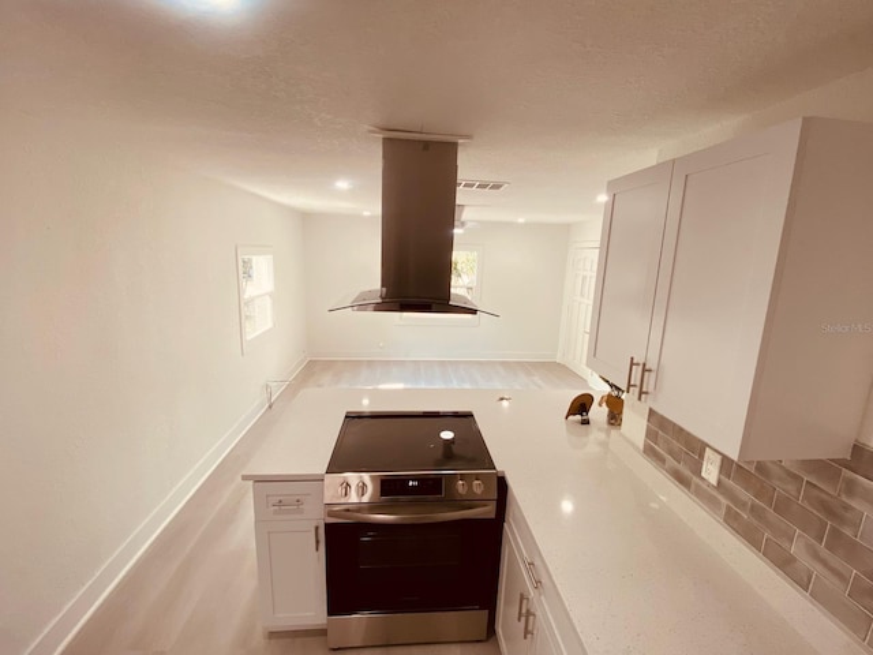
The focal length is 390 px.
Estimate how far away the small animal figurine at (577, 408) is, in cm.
229.1
